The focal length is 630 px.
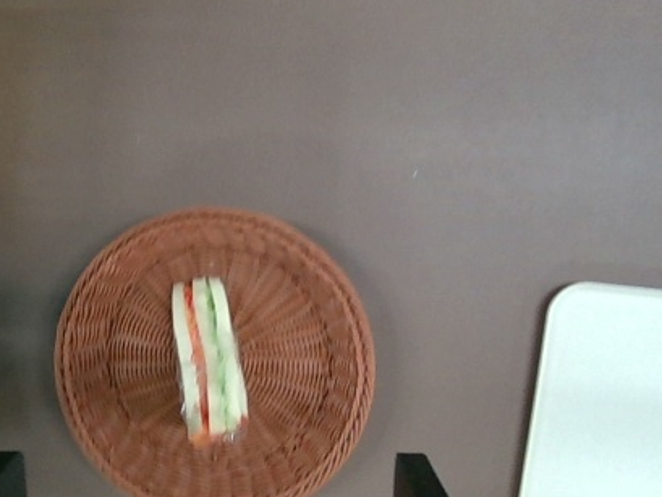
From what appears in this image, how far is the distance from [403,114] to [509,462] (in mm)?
352

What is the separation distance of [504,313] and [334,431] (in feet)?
0.647

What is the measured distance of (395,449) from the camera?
2.052ft

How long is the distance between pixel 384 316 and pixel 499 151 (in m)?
0.188

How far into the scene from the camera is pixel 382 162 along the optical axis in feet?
1.974

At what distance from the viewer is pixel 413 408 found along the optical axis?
0.623m

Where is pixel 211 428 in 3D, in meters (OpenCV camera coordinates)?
(-0.097, 0.145, 0.495)

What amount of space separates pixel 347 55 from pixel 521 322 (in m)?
0.302

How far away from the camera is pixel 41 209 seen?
0.590m

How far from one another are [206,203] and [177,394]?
0.190 m

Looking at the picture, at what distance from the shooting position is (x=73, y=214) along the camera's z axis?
0.592 metres

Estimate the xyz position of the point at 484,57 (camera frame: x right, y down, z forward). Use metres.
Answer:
(0.140, -0.176, 0.598)

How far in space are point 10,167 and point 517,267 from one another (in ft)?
1.635

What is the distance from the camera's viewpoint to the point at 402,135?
1.970 feet

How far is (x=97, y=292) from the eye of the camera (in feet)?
1.837

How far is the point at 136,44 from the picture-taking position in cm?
58.2

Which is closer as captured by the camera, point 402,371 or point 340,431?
point 340,431

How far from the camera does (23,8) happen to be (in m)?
0.574

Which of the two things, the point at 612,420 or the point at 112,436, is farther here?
the point at 612,420

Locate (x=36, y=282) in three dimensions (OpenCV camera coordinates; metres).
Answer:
(-0.293, 0.034, 0.596)
